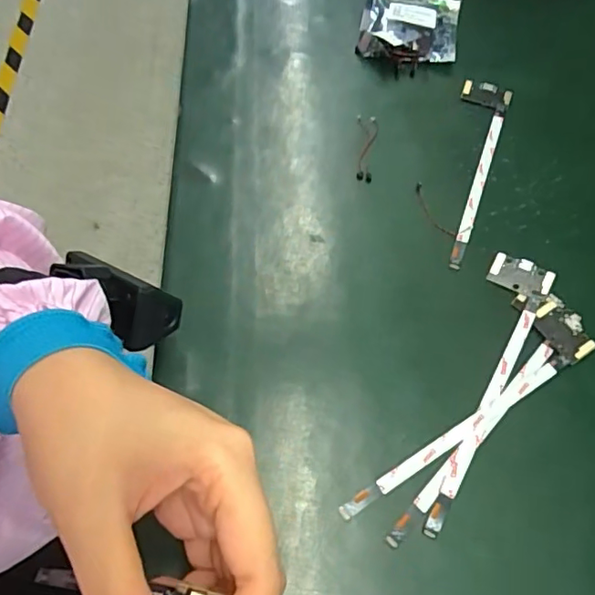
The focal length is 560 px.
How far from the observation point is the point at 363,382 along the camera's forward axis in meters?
0.313

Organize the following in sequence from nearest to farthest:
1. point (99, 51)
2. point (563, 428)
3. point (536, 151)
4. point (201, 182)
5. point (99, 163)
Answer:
point (563, 428), point (201, 182), point (536, 151), point (99, 163), point (99, 51)

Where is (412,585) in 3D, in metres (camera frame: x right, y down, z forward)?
(0.053, 0.134, 0.260)

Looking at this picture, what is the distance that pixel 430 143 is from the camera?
0.408 m

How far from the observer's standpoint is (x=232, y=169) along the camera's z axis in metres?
0.381

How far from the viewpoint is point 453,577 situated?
0.863 ft

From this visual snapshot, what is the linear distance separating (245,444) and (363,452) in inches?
4.62

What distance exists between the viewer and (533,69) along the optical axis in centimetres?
45.4

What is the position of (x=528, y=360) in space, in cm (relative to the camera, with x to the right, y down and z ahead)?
(13.2, 3.6, 31.9)

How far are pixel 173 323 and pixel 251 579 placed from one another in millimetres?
143

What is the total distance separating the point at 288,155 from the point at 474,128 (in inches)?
5.62

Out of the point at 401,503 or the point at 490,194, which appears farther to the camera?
the point at 490,194

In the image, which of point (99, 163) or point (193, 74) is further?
point (99, 163)

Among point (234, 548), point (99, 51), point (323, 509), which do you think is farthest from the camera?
point (99, 51)

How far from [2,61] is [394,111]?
4.879 feet

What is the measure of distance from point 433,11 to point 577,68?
0.419 ft

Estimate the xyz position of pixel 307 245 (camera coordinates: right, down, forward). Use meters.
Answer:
(0.007, -0.034, 0.356)

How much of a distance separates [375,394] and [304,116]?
0.220 metres

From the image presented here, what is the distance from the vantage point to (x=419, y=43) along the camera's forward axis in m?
0.452

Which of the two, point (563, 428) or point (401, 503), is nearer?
point (401, 503)

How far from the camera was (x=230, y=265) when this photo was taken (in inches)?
13.56

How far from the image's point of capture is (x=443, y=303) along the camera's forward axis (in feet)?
1.118

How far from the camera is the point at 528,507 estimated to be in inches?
11.11
